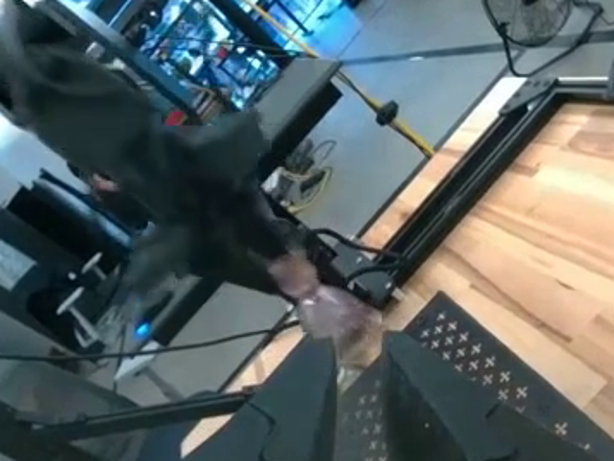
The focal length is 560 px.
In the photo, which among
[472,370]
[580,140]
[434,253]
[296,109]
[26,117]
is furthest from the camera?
[296,109]

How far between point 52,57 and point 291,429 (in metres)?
0.357

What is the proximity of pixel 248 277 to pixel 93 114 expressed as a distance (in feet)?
0.570

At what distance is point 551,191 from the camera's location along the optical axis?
597 mm

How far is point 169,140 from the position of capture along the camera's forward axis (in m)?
0.403

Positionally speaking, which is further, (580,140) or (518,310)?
(580,140)

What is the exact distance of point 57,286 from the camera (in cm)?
419.0

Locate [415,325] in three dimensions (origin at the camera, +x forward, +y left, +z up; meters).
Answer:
(0.390, -0.076, -0.067)

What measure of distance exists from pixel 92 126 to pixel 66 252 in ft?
15.366

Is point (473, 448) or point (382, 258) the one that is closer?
point (473, 448)

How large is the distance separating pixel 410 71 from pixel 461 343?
12.563ft

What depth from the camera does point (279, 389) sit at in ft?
0.256

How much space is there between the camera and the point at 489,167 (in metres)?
0.692

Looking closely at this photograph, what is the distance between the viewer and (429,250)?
27.37 inches

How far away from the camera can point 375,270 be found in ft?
2.313

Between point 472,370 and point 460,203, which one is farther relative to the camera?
point 460,203

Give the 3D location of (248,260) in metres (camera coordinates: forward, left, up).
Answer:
(0.441, 0.046, -0.024)

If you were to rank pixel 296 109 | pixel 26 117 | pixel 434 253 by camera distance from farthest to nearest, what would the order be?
pixel 296 109
pixel 434 253
pixel 26 117

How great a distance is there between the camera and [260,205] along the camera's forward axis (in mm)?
462

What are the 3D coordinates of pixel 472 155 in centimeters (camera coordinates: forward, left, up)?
(73.5, -21.6, 9.7)

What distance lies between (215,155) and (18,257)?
474.9 cm

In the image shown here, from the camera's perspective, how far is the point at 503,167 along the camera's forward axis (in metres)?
0.691

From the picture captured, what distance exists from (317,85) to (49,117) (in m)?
0.875
